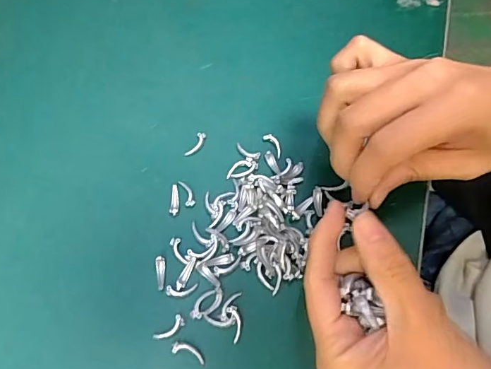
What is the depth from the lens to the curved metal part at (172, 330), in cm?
24.7
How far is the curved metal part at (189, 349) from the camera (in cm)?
24.1
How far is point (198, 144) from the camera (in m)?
0.30
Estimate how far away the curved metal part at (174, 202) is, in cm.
28.2
